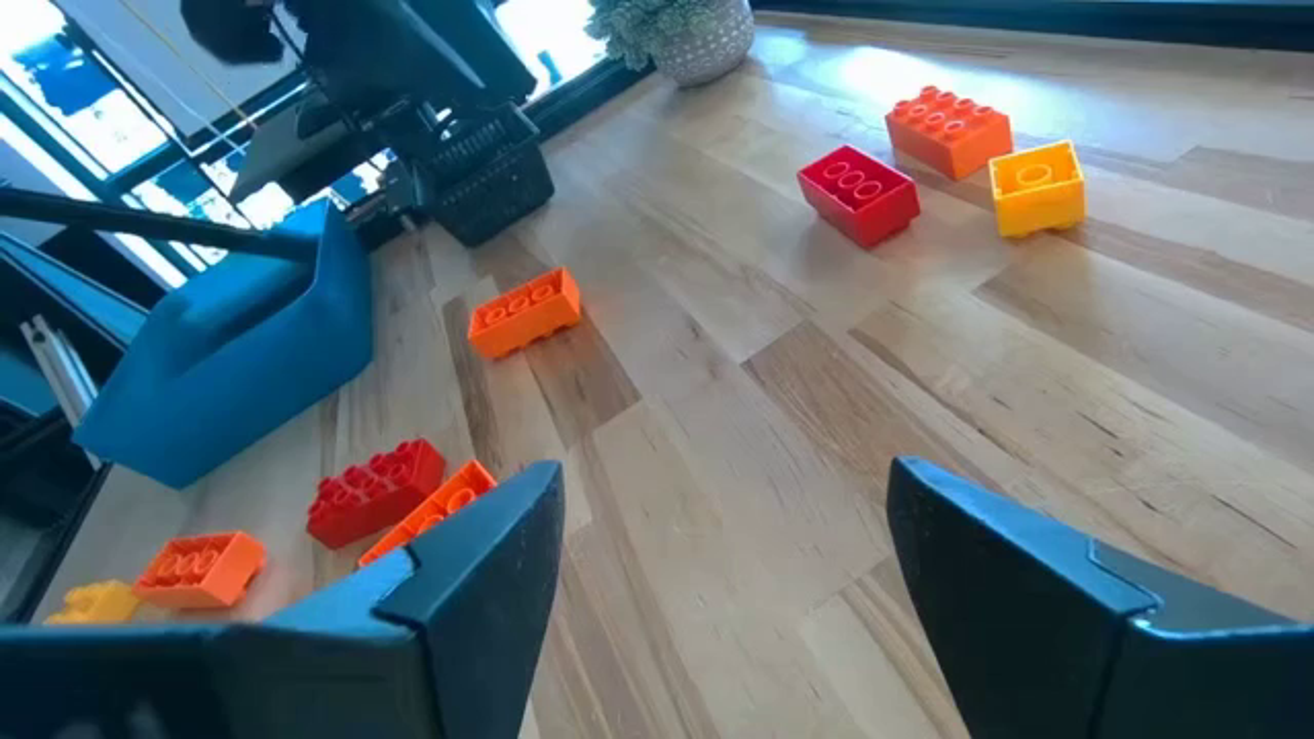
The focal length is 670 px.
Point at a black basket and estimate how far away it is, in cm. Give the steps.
Location: (499, 185)
Opposite edges: (431, 213), (537, 142)
Apparent size = √((537 − 431)² + (213 − 142)²) = 128 px
Real size ≈ 9.8 cm
Distance = focal length × real size ÷ apparent size = 670 × 9.8 ÷ 128 = 51.3 cm
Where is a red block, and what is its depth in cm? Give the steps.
Location: (859, 193)
Opposite edges: (833, 225), (881, 164)
Apparent size = √((881 − 833)² + (225 − 164)²) = 78 px
Real size ≈ 3.7 cm
Distance = focal length × real size ÷ apparent size = 670 × 3.7 ÷ 78 = 31.8 cm
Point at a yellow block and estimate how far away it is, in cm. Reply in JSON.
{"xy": [1037, 183], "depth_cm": 27.0}
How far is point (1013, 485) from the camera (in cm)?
20.7
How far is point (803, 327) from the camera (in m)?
0.301
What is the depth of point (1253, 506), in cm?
17.5
